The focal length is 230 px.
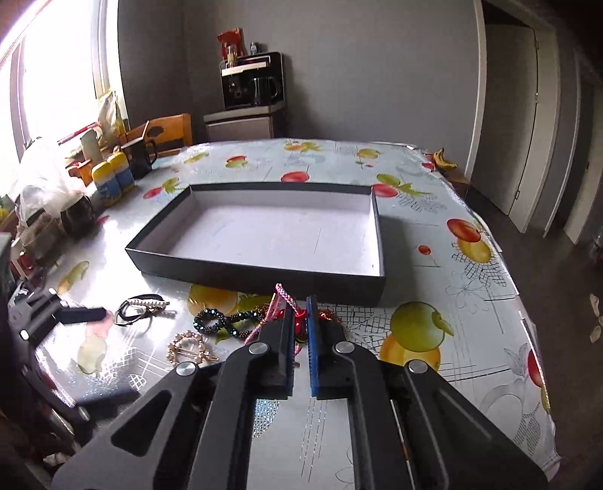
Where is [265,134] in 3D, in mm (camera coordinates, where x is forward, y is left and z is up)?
(1107, 172, 591)

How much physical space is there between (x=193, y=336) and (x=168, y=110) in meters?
1.539

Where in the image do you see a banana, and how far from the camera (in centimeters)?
(438, 160), 100.9 centimeters

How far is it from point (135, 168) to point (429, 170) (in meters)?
0.798

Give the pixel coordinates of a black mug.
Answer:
(141,156)

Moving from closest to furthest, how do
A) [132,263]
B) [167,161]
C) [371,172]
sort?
[132,263] < [371,172] < [167,161]

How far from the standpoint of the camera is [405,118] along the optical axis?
1.194m

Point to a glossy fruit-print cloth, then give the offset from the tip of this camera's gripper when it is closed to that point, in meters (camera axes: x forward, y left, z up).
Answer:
(433, 323), offset (0.052, -0.124, -0.035)

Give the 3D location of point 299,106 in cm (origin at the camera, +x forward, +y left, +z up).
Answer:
(128.6, -0.1, 89.3)

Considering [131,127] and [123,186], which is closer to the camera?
[123,186]

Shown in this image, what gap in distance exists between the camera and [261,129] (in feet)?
3.585

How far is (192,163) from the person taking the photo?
580mm

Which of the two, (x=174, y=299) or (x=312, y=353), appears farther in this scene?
(x=174, y=299)

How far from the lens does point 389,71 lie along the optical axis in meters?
1.017

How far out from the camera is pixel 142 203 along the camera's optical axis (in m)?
0.422

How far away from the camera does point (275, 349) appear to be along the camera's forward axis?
0.079 metres

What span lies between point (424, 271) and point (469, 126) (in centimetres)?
156.6

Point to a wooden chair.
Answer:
(169, 134)

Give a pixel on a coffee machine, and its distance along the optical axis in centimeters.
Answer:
[250,81], 112.0 centimeters

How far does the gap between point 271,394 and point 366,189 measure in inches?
11.49

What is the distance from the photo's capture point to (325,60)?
41.53 inches

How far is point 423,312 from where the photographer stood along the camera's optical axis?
0.632 ft
